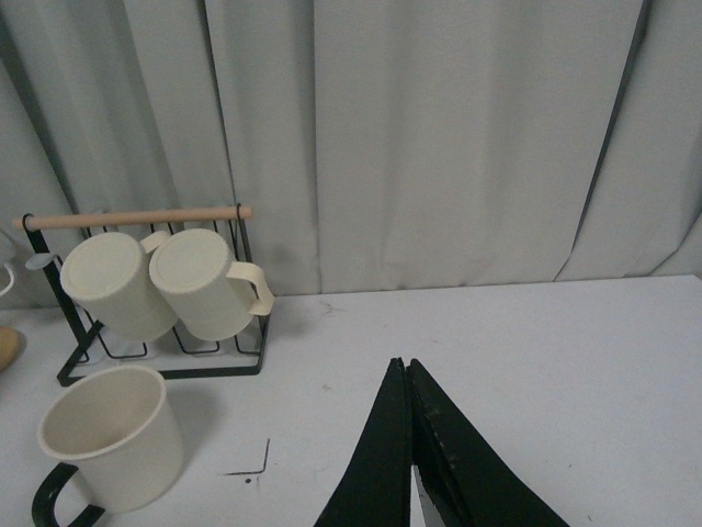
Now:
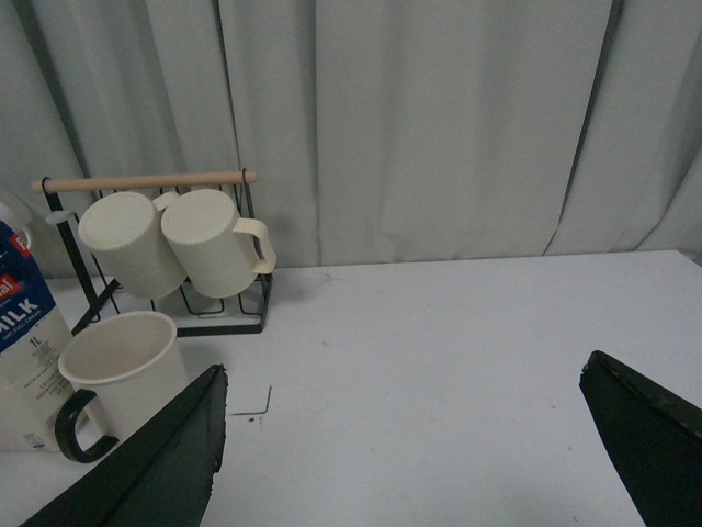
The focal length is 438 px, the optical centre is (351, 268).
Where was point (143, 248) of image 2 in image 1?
[130, 296]
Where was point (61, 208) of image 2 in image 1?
[45, 247]
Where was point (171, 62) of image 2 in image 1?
[158, 90]
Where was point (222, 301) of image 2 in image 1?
[217, 342]
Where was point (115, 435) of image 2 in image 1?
[101, 505]
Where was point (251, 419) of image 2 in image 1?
[248, 481]
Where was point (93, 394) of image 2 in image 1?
[75, 469]
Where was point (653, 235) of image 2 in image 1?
[670, 260]
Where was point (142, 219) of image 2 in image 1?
[128, 264]
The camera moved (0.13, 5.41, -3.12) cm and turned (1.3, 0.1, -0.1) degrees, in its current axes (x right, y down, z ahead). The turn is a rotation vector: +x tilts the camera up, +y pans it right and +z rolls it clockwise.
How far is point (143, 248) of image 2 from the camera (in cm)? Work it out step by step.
Same point in image 1: (130, 296)
Lens distortion: small
Without the rotation = (130, 296) rotated by (-1.3, -0.1, 0.1) degrees = (129, 306)
Parallax in y = 306 - 248 = 58 px
Pixels from centre = 306 - 268 = 38 px
Depth = (focal length * move down - pixels from centre * move ahead) / parallax = (438 * 5.41 - 38 * (-3.12)) / 58 = (2369.58 - (-118.56)) / 58 = 2488.14 / 58 = 42.9 cm
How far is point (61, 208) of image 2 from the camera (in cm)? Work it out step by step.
Same point in image 1: (45, 247)
Lens distortion: small
Without the rotation = (45, 247) rotated by (-1.3, -0.1, 0.1) degrees = (44, 256)
Parallax in y = 256 - 208 = 48 px
Pixels from centre = 256 - 268 = -12 px
Depth = (focal length * move down - pixels from centre * move ahead) / parallax = (438 * 5.41 - (-12) * (-3.12)) / 48 = (2369.58 - 37.44) / 48 = 2332.14 / 48 = 48.6 cm
